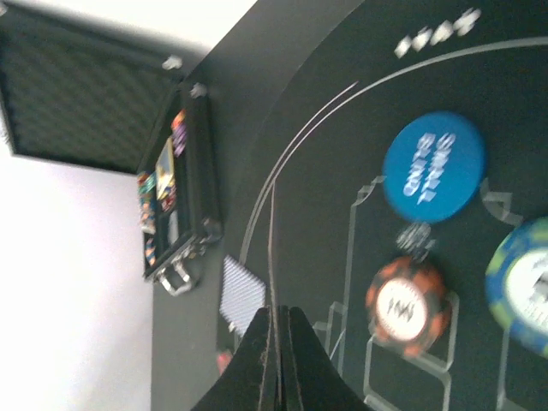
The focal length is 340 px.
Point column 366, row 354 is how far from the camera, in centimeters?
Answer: About 18.6 cm
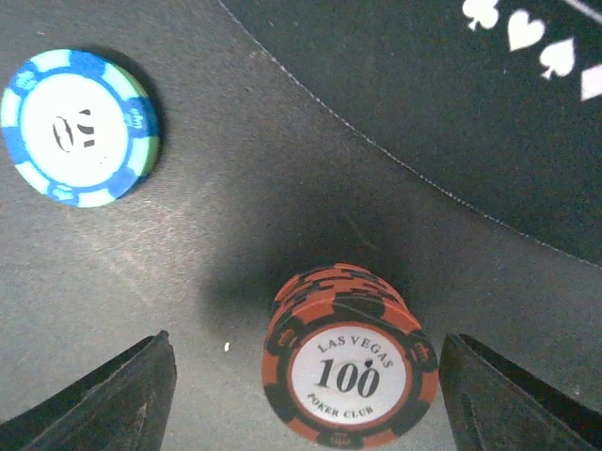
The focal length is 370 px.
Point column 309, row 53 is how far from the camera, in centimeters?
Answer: About 9.1 cm
